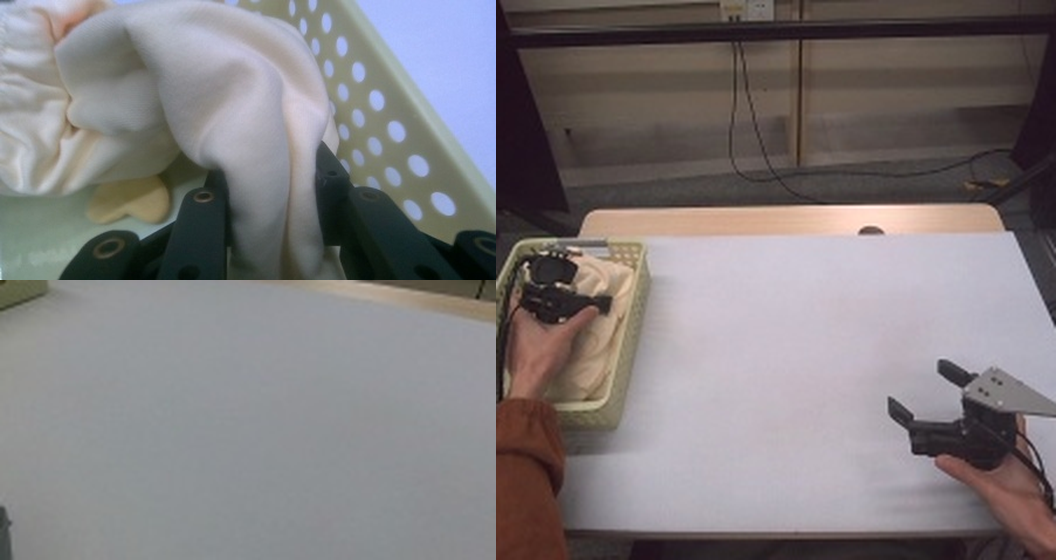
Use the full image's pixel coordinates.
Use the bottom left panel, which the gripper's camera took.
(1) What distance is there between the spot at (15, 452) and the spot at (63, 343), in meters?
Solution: Roughly 0.139 m.
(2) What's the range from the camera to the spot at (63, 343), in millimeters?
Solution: Roughly 409 mm.
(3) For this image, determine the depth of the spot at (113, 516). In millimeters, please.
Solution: Roughly 243 mm.
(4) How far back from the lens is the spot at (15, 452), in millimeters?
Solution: Roughly 287 mm.
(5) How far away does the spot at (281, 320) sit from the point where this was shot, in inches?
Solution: Roughly 16.9 in.
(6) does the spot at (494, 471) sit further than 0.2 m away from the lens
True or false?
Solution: True.
